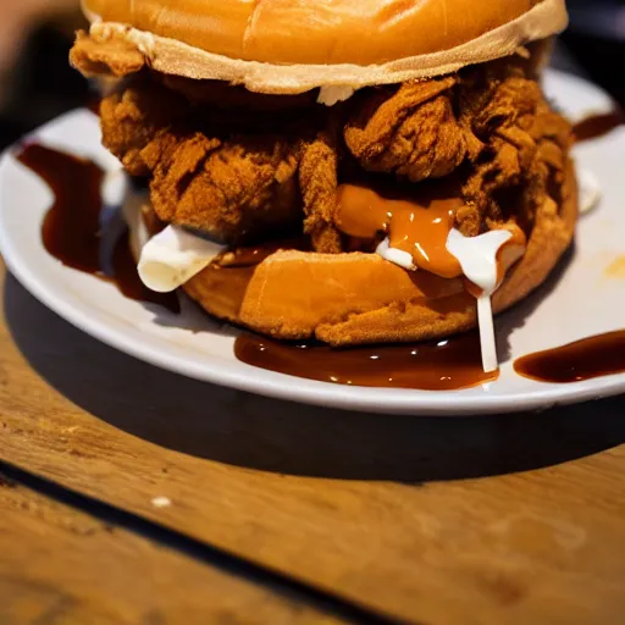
Query: wondering how long the sandwich filling is
a: 1.3 inches
b: 4.6 inches
c: 2.4 inches
d: 8.9 inches
Result: b
Query: Find the depth of the sandwich filling.
a: 11.6 inches
b: 23.8 inches
Result: a
Query: What distance separates the fried chicken piece at (x=202, y=166) from the caramel sauce at (x=374, y=363)?
a: 5.5 inches
b: 2.6 inches
Result: b
Query: distance camera the bottom bun at (x=371, y=291)
a: 11.5 inches
b: 21.7 inches
Result: a
Query: Which has the bigger maximum extent, the caramel sauce at (x=374, y=363) or the white cream at (x=482, y=278)?
a: the caramel sauce
b: the white cream
Result: a
Query: What is the distance between the camera and the white cream at (x=482, y=278)?
a: 11.2 inches
b: 20.1 inches
c: 36.0 inches
d: 64.6 inches
Result: a
